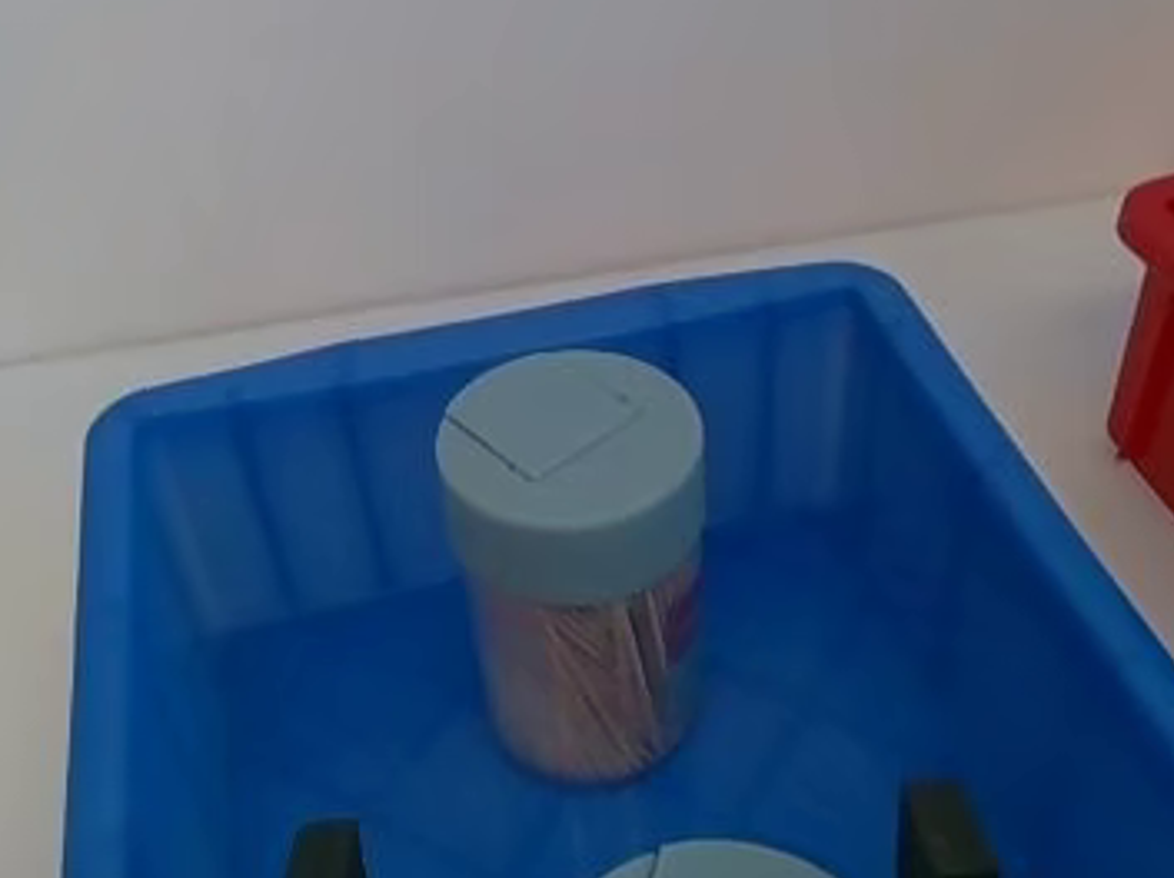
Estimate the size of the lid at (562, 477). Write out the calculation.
Physical span ≈ 4.4 cm
Edge pixels: (440, 477), (700, 477)
Span in the image = 700 - 440 = 260 px
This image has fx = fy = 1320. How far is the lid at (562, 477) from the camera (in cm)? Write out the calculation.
Distance from the camera = focal length × physical span / span in the image = 1320 × 4.4 / 260 = 22.3 cm
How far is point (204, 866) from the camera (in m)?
0.235
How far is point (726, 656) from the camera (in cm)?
29.6
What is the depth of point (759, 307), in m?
0.282
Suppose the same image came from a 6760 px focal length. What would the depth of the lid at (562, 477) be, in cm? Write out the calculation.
Distance from the camera = focal length × physical span / span in the image = 6760 × 4.4 / 260 = 114.4 cm
